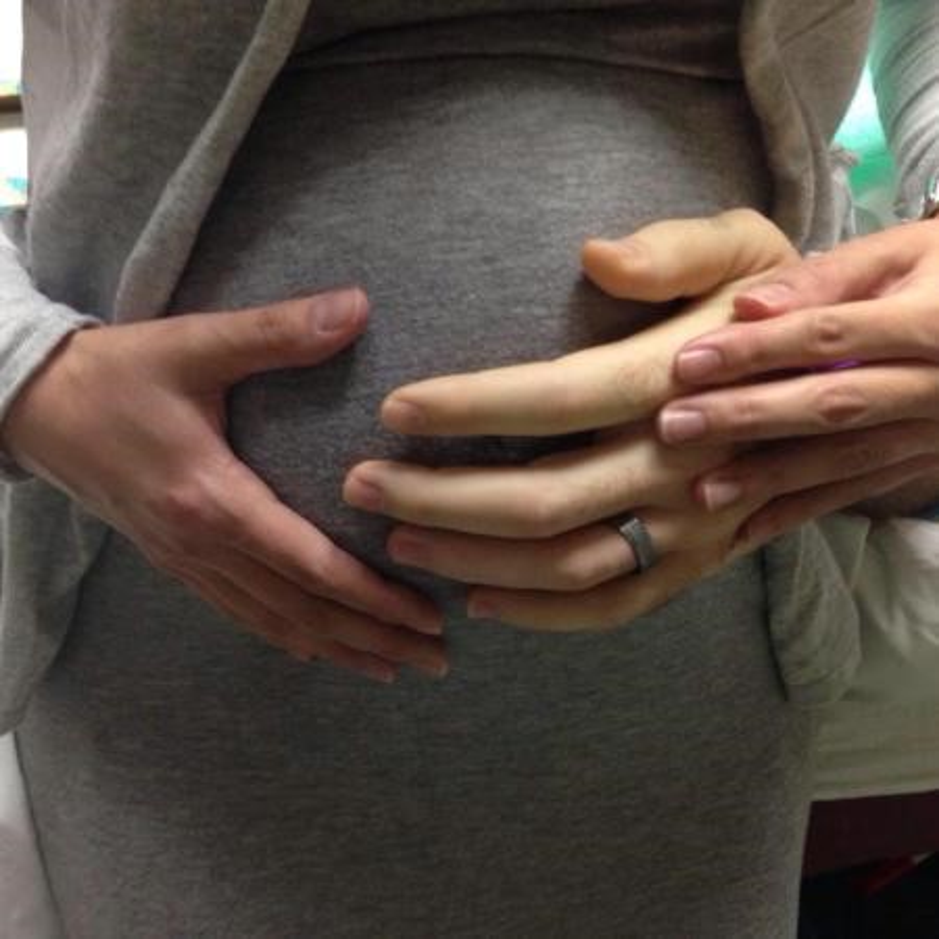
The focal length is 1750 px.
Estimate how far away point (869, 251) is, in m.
0.681
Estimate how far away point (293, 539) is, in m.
0.656
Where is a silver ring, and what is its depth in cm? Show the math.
Position in the image: (637, 541)
Edge pixels: (624, 516), (652, 566)
Apparent span = sqrt((652 - 624)^2 + (566 - 516)^2) = 57 px
Physical span: about 2.1 cm
Depth = focal length * physical span / apparent span = 1750 * 2.1 / 57 = 64.5 cm
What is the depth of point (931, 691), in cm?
87.6
